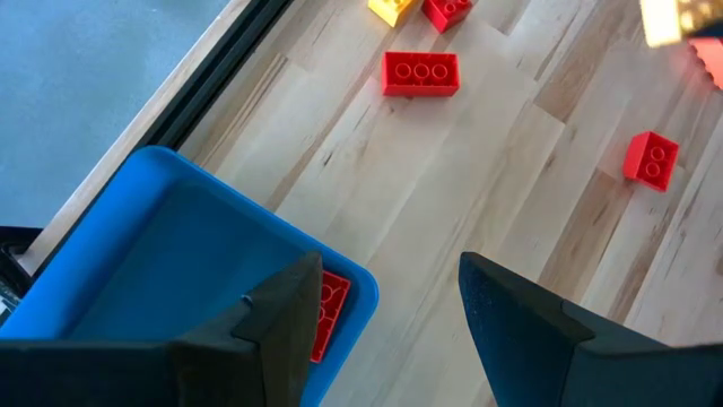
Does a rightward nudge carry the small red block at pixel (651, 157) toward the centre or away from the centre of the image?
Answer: away from the centre
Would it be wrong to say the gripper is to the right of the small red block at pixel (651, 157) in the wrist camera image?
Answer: yes
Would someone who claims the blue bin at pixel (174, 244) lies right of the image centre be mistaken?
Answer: yes
